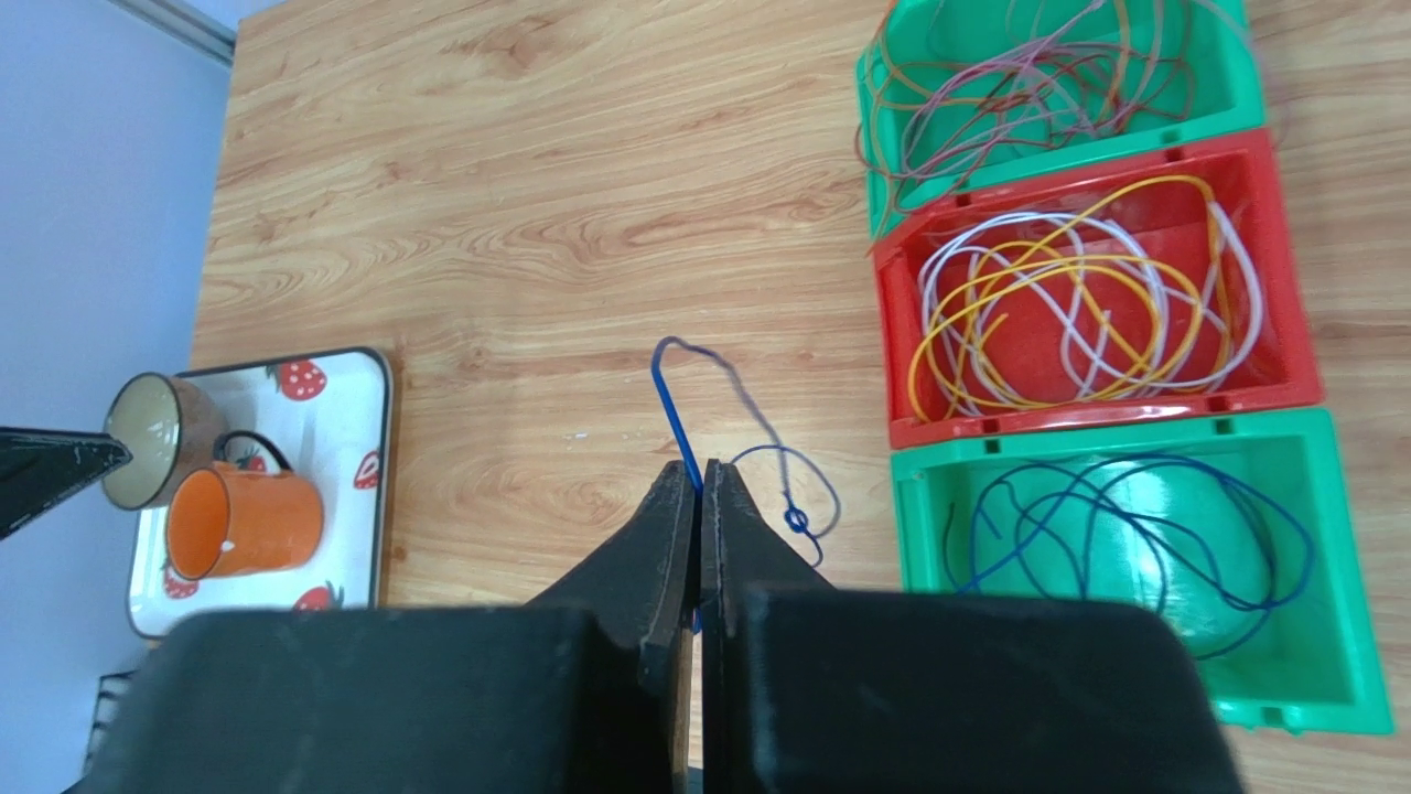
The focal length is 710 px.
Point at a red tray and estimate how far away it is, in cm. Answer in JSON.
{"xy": [1275, 382], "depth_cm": 29.2}
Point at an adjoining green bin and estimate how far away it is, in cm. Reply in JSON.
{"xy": [1295, 682], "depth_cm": 29.1}
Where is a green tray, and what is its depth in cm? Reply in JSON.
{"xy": [957, 34], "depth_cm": 39.2}
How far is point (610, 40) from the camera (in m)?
0.570
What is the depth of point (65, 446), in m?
0.350
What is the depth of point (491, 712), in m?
0.031
